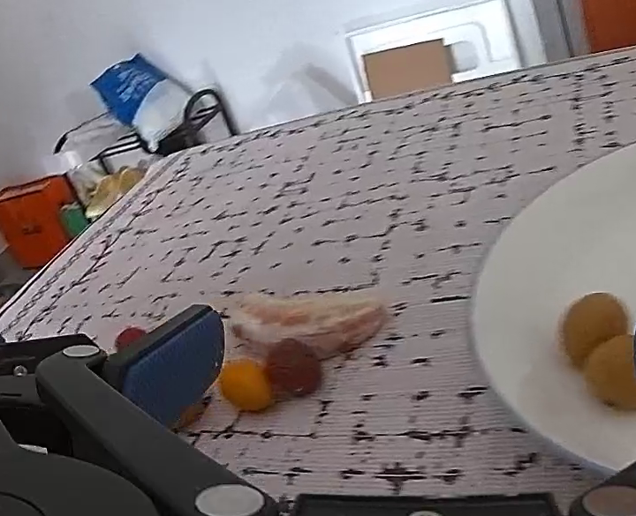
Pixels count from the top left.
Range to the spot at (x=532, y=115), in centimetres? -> About 42.6 centimetres
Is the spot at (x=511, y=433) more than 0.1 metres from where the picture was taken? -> Yes
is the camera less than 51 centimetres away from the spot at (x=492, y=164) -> Yes
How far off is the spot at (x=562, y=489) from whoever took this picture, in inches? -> About 7.7 inches
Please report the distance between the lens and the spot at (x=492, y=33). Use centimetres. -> About 162.4 centimetres
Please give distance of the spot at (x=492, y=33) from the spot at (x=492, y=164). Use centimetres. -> About 138.6 centimetres
